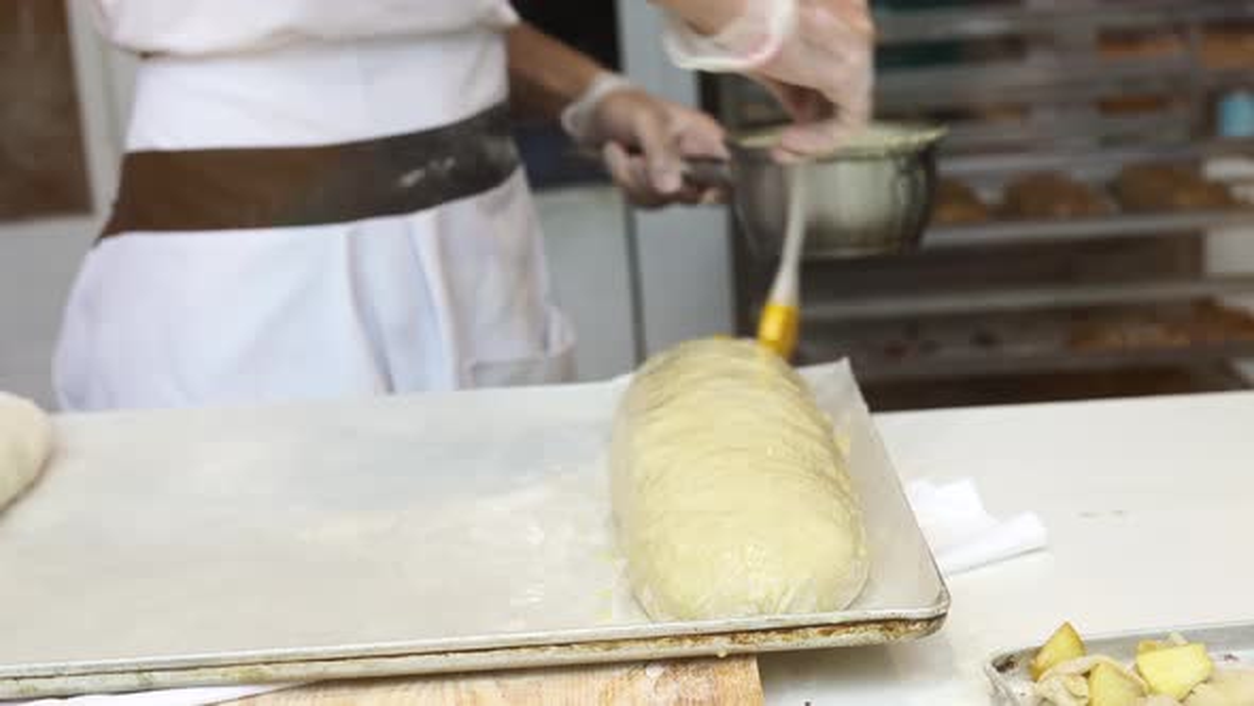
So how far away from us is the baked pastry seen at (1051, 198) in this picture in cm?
295
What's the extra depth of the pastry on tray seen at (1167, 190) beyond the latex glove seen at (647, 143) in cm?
89
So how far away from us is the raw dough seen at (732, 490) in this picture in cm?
151
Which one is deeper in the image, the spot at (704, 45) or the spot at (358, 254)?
spot at (358, 254)
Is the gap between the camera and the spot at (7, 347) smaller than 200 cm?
no
